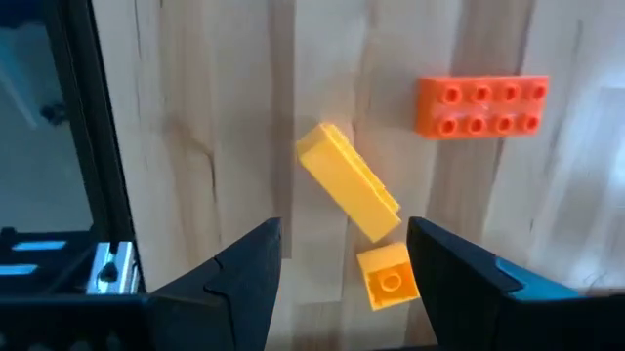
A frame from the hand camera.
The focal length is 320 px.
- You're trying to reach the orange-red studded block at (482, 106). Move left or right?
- right
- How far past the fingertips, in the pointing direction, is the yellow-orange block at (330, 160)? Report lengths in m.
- 0.056 meters
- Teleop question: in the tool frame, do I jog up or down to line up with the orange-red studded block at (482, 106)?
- up
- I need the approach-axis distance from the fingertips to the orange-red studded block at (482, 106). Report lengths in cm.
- 7.1 centimeters
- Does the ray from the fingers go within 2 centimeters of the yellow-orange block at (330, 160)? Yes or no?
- yes
